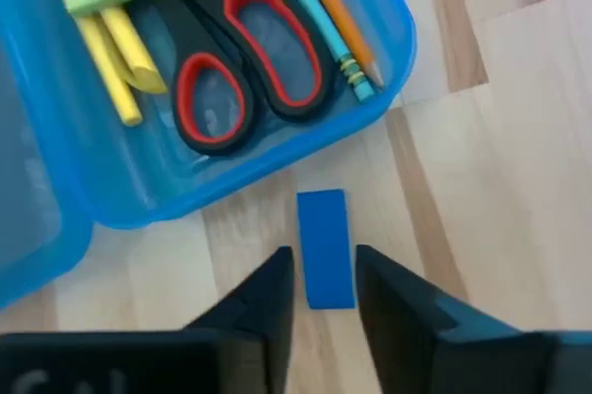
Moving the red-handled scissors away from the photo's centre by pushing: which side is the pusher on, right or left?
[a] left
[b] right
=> b
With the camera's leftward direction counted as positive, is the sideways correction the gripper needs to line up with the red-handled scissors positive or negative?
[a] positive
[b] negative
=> a
